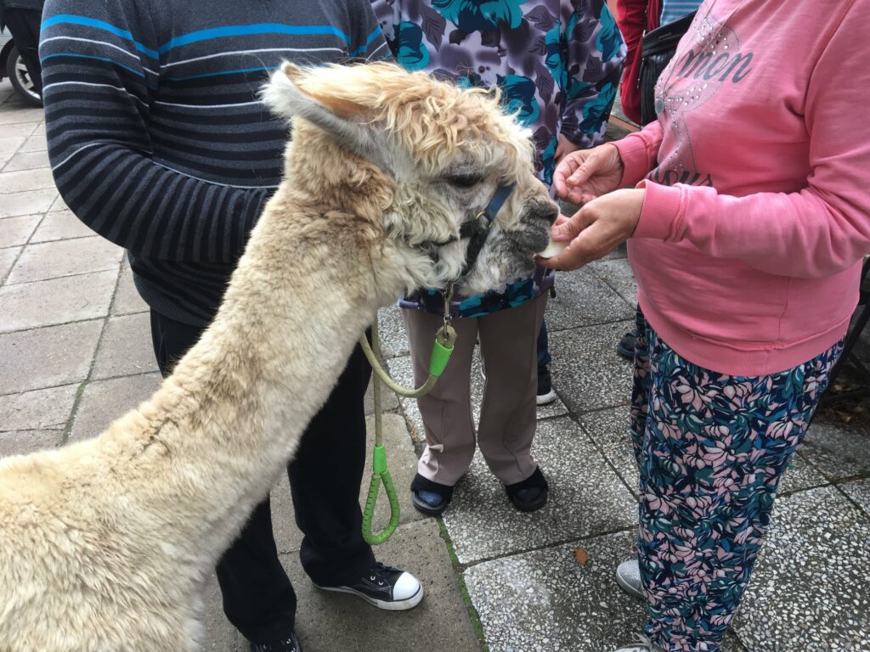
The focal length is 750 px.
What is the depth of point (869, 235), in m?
1.04
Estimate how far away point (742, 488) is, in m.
1.28
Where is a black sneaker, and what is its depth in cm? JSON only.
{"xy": [385, 587], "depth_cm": 172.4}
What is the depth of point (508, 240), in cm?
120.8
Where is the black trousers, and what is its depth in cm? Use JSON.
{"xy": [311, 496], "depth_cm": 157.4}
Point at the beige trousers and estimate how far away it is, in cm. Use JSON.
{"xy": [498, 392], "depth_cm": 188.5}
